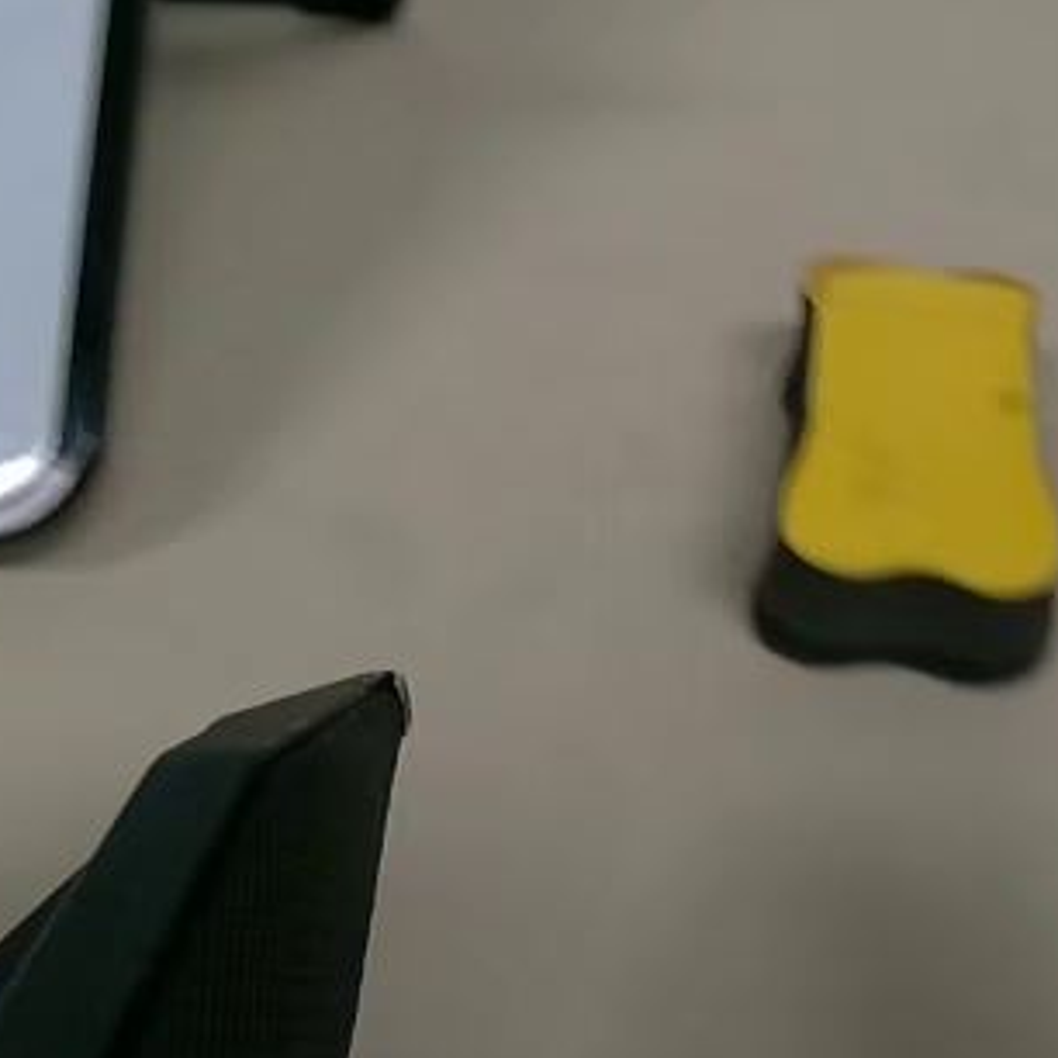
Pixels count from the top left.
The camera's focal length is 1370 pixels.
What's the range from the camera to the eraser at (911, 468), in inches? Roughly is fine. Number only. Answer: 7
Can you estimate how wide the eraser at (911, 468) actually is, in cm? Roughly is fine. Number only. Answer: 4
